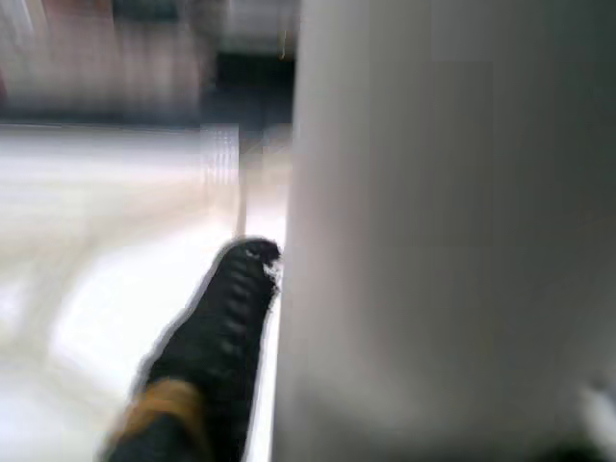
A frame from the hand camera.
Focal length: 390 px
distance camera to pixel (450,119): 0.049 meters
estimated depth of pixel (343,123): 0.060 meters
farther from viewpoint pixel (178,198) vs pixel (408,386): pixel (178,198)
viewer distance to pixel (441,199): 0.053 meters
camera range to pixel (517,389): 0.064 meters
